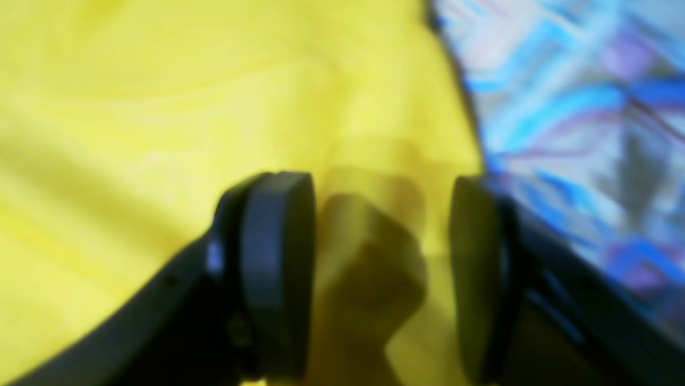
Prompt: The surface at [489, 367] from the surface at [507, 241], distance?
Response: 2.6cm

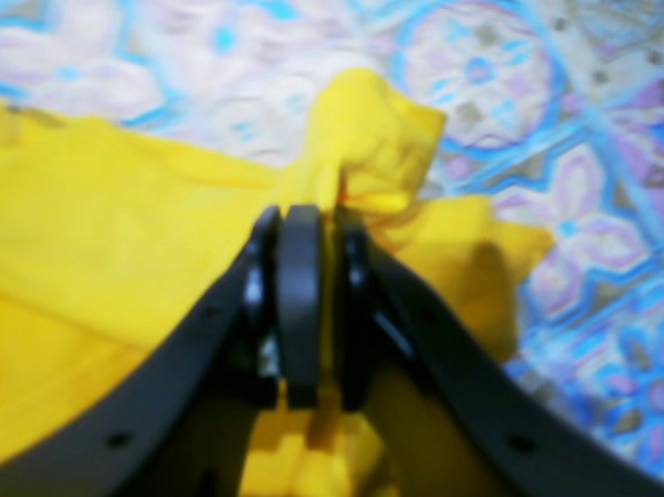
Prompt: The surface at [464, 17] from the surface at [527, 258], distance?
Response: 12.5cm

